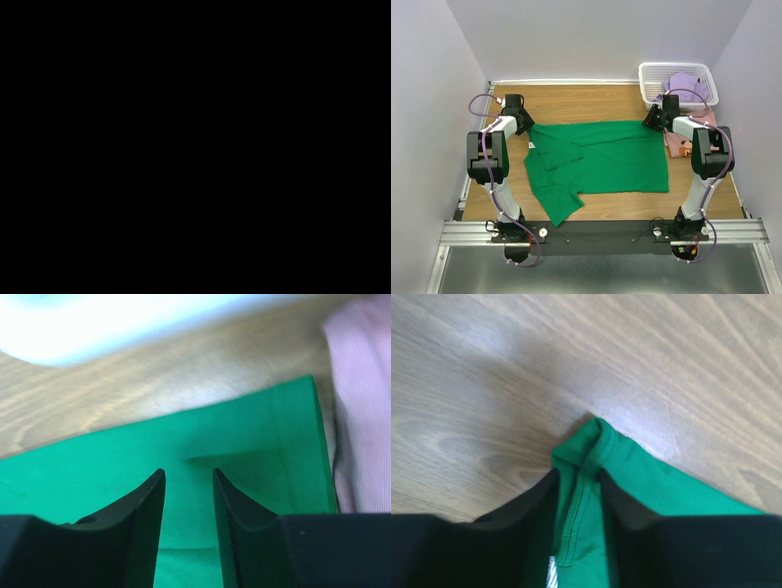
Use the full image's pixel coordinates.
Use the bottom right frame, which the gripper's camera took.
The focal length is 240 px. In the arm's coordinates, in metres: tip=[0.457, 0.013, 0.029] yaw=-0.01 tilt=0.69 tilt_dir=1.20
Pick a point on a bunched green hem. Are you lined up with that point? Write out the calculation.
Bunched green hem: at (581, 496)
Where the gripper would land if it went straight down: (574, 465)
Gap right in the image ≈ 0.003 m
Gap up in the image ≈ -0.023 m
Image right, in the arm's axes = (cos(yaw), sin(yaw)) = (cos(-0.01), sin(-0.01)) = (1.000, -0.010)
Image up, in the arm's axes = (-sin(yaw), cos(yaw)) = (0.010, 1.000)
Move = gap right * image right + gap up * image up = 0.003 * (1.000, -0.010) + (-0.023) * (0.010, 1.000) = (0.003, -0.023) m
Goal = tip + move = (0.457, 0.013) + (0.003, -0.023) = (0.460, -0.010) m
Distance to move = sqrt(0.003^2 + (-0.023)^2) = 0.023 m
Lined up (within 0.02 m)? 0.023 >= 0.02, so no
